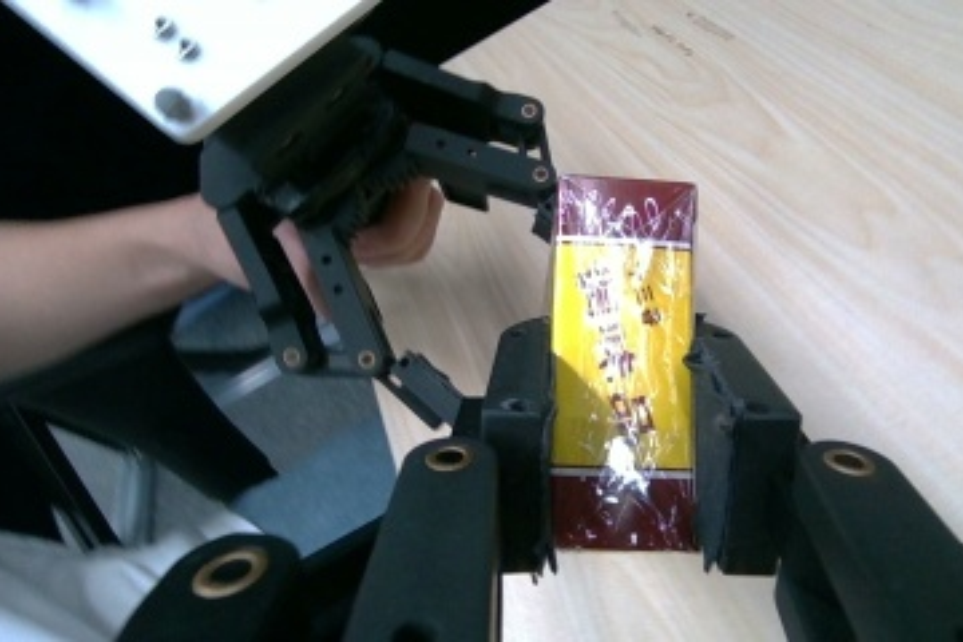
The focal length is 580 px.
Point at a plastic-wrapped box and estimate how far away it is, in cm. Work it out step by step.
Pixel: (624, 218)
Opposite edges: (622, 546), (625, 180)
Size in the image = sqrt((625 - 622)**2 + (546 - 180)**2) = 366 px
True size ~ 6.3 cm
Depth = focal length * true size / size in the image = 580 * 6.3 / 366 = 10.0 cm
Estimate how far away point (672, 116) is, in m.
0.348
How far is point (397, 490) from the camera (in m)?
0.066
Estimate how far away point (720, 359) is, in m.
0.089
